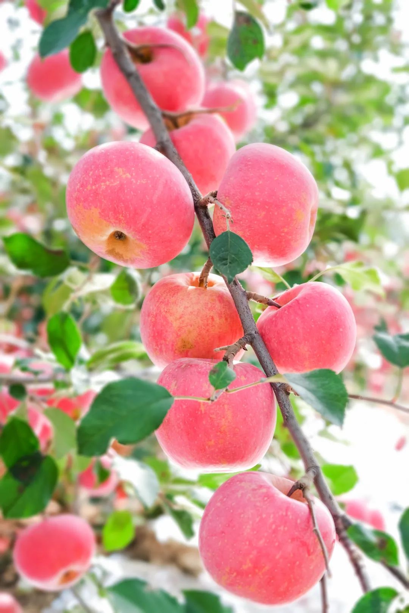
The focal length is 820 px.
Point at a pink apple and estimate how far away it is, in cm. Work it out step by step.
Location: (264, 539)
Endpoints: (213, 495), (316, 582)
Span in pixels = √((316 − 213)² + (582 − 495)²) = 135 px
Real span ≈ 8.5 cm
Distance from the camera = focal length × real span ÷ span in pixels = 820 × 8.5 ÷ 135 = 51.6 cm
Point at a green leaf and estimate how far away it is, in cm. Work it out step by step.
Location: (122, 414)
Endpoints: (78, 441), (167, 390)
Span in pixels = √((167 − 78)² + (441 − 390)²) = 103 px
Real span ≈ 6.0 cm
Distance from the camera = focal length × real span ÷ span in pixels = 820 × 6.0 ÷ 103 = 47.8 cm
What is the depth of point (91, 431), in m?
0.477
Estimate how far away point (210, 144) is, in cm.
72.5
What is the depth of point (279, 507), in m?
0.512
